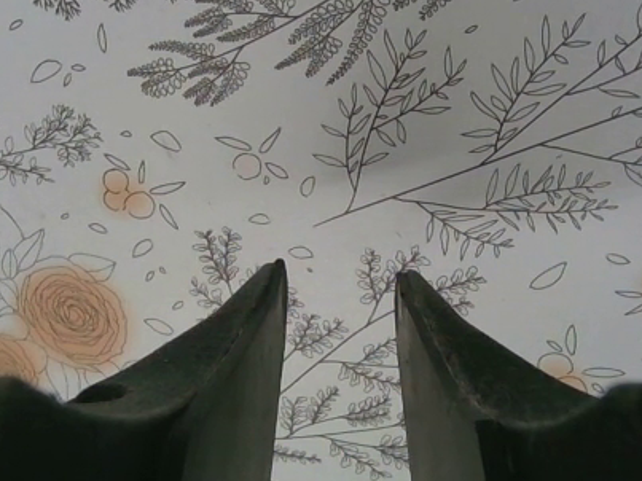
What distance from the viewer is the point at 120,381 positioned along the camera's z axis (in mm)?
83

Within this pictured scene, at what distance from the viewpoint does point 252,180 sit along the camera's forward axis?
0.176 m

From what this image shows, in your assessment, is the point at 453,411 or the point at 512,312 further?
the point at 512,312

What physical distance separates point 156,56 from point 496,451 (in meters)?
0.144

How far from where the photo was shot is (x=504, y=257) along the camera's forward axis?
0.556ft

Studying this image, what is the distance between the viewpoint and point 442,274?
0.176 metres

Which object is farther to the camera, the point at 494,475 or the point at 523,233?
the point at 523,233

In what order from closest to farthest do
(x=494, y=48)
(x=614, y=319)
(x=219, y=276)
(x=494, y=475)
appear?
(x=494, y=475)
(x=494, y=48)
(x=614, y=319)
(x=219, y=276)

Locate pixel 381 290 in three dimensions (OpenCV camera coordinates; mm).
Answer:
(18, 14, 182)

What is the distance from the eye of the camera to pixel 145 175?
0.182 meters

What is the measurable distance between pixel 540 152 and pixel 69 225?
140 millimetres

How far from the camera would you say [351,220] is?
0.174 m

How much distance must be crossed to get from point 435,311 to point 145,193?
0.344 feet

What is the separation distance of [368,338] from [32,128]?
0.117 m

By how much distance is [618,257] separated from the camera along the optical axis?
6.39 inches

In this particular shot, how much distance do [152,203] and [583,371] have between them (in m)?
0.135

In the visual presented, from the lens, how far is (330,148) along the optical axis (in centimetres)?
16.6

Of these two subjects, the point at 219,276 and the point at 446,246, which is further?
the point at 219,276

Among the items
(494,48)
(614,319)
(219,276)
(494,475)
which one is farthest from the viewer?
(219,276)

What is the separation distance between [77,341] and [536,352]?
0.486ft

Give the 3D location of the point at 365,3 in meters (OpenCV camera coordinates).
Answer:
(0.011, -0.057, 0.148)

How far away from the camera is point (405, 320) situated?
0.121 m

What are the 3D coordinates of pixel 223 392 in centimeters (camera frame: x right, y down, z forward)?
(-1.2, 1.9, 7.9)
